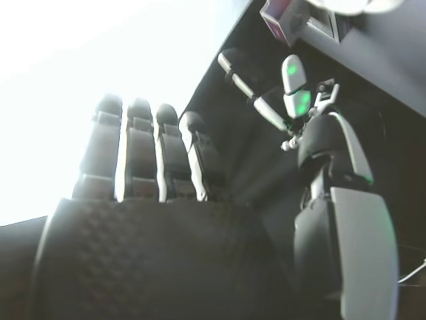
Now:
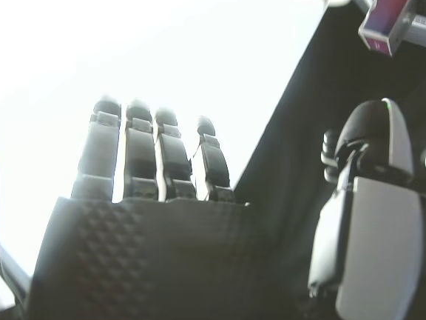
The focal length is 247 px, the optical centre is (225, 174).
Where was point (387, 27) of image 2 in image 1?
[279, 14]
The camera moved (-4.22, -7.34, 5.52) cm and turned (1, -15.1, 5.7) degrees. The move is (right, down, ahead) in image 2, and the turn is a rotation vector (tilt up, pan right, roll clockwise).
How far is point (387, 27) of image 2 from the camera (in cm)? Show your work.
In image 1: (279, 14)
Lens distortion: too large to triangulate
Estimated depth ≈ 30.1 cm
